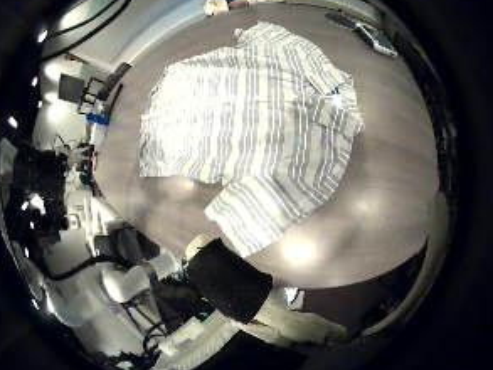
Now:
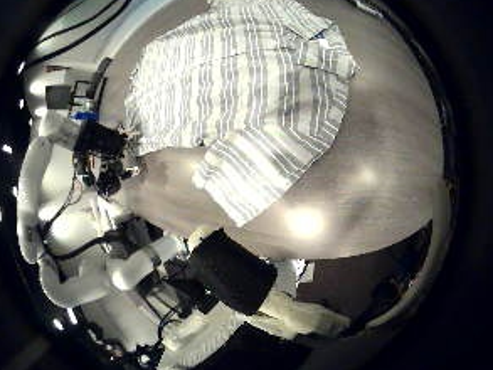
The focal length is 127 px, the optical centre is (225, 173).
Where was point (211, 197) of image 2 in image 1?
[220, 229]
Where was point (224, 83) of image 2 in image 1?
[244, 128]
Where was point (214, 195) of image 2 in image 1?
[224, 228]
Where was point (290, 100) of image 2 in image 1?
[301, 154]
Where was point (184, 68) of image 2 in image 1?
[206, 102]
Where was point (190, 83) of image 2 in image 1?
[212, 120]
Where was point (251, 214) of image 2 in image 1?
[255, 248]
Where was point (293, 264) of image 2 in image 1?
[286, 292]
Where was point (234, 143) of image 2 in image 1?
[249, 187]
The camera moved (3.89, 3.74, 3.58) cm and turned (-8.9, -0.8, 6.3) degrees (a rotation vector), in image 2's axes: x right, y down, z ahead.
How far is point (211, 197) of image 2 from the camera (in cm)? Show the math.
Match in image 1: (220, 229)
Lens distortion: small
Without the rotation = (220, 229) rotated by (8.9, 0.8, -6.3) degrees = (227, 207)
Parallax in x = 227 - 211 = 16 px
Pixels from centre = 227 - 225 = 2 px
Depth = (focal length * move right - pixels from centre * move ahead) / parallax = (127 * 3.89 - 2 * 3.58) / 16 = (494.03 - 7.16) / 16 = 486.87 / 16 = 30.4 cm
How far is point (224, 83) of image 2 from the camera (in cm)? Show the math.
Match in image 1: (244, 128)
Lens distortion: too large to triangulate
Depth ~ 23.6 cm
